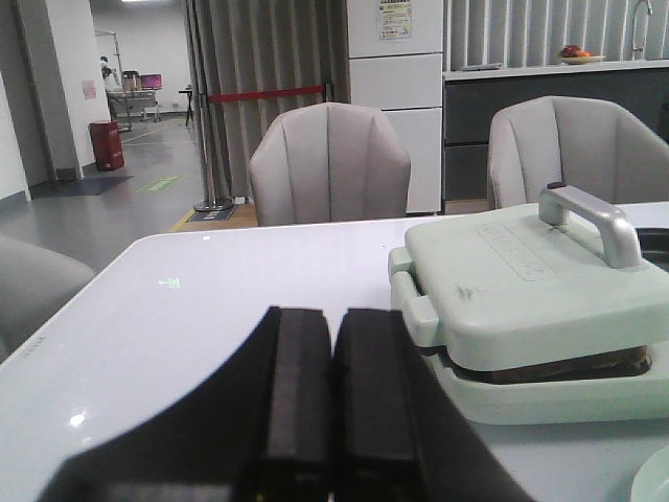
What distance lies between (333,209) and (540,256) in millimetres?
1242

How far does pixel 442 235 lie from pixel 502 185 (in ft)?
2.699

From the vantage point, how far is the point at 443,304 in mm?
388

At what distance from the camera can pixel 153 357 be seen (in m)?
0.530

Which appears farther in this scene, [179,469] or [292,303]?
[292,303]

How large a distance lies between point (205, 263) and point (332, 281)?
219 mm

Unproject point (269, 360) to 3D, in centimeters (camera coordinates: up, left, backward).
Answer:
(-2.4, 1.2, -9.2)

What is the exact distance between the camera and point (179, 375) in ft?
1.619

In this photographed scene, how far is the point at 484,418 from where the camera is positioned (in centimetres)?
35.9

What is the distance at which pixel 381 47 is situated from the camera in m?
3.149

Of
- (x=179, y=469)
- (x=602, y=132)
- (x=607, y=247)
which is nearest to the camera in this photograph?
(x=179, y=469)

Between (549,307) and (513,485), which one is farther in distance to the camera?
(549,307)

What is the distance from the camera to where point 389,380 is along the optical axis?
88 mm

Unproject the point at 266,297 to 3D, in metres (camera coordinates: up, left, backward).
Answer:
(-0.089, 0.088, -0.654)

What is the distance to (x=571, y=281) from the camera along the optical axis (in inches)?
14.85

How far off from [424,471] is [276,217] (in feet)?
4.989

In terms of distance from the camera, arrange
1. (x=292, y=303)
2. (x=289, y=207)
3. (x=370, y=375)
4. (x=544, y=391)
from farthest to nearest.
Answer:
(x=289, y=207), (x=292, y=303), (x=544, y=391), (x=370, y=375)

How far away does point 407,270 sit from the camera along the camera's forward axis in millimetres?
505

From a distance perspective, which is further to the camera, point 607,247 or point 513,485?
point 607,247

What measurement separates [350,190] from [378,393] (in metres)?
1.546

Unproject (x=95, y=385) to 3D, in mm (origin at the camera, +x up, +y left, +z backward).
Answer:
(-149, 226, -488)

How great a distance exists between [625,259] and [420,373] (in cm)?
34.8

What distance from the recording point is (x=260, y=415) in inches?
2.98
